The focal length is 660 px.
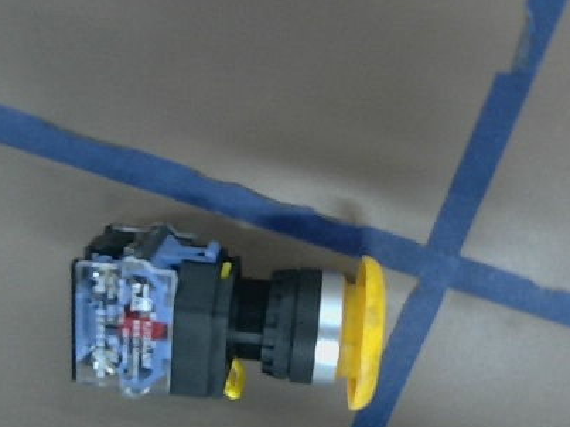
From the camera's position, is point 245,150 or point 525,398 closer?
point 245,150

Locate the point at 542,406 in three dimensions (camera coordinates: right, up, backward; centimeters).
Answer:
(7.8, -5.8, -19.8)

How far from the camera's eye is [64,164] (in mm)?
175

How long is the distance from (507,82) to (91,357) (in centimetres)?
12.5

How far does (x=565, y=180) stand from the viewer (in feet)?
0.583

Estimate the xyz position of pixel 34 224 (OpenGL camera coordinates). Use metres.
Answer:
(-0.068, -0.003, -0.179)

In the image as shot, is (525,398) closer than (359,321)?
No

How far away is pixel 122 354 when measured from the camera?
0.158 m

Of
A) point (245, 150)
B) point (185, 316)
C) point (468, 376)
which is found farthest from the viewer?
point (468, 376)

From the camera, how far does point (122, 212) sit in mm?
179

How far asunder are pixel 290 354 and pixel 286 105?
63 millimetres

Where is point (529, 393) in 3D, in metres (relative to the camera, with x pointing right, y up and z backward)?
(0.073, -0.054, -0.197)

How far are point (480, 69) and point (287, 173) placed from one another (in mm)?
56

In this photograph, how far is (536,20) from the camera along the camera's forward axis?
0.165 m

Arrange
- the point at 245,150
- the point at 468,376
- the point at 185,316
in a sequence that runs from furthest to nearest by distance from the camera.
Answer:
1. the point at 468,376
2. the point at 245,150
3. the point at 185,316

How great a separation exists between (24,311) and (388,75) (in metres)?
0.120

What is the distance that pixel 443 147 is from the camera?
0.573 feet

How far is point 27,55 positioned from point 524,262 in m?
0.144

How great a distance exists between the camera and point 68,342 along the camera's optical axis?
19.0 centimetres

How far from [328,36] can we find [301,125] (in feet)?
0.077

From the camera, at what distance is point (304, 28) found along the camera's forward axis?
16.5 centimetres

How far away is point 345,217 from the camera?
0.180 m
